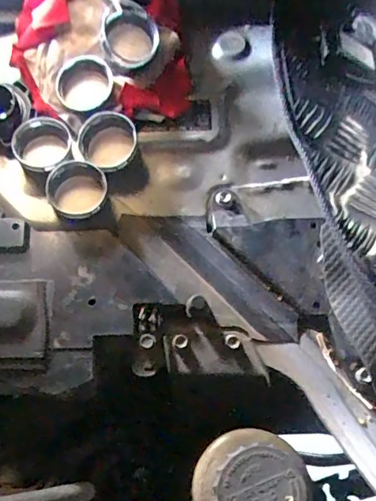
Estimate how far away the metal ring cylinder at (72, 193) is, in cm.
40.8
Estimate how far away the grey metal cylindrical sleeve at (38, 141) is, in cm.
42.5
